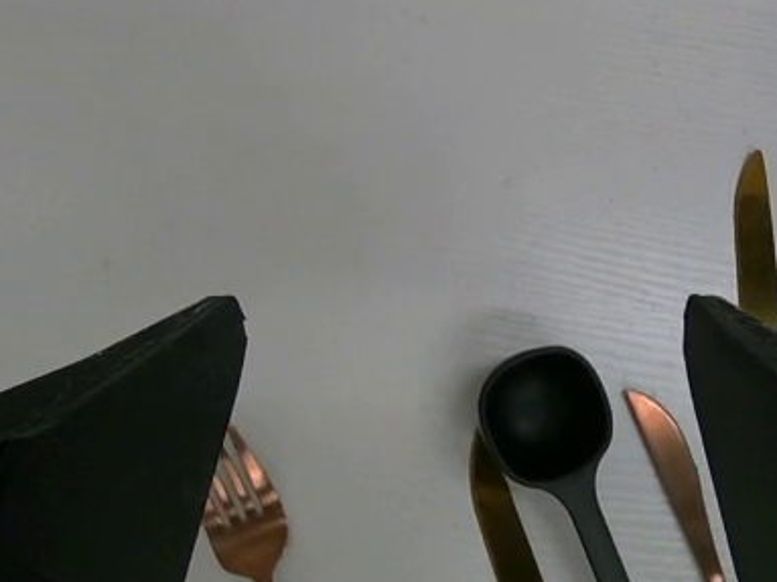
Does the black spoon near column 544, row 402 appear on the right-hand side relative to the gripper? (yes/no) yes
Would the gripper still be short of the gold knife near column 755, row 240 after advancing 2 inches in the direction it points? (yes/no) yes
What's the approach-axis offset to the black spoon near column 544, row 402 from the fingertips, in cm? approximately 4.8 centimeters
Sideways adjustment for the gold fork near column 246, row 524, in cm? left by 7.9 centimeters
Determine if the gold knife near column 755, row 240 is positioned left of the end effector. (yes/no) no
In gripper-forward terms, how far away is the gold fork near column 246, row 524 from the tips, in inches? approximately 0.5 inches
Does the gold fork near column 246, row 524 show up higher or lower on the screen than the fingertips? lower
